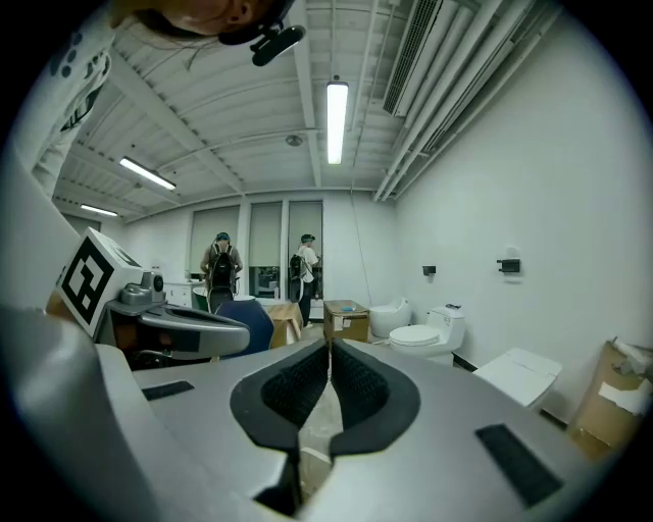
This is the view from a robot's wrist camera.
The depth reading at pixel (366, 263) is 3.21 meters.
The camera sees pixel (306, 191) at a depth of 3.37 meters.
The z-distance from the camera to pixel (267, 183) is 3.15 meters.
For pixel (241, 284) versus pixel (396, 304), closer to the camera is pixel (396, 304).
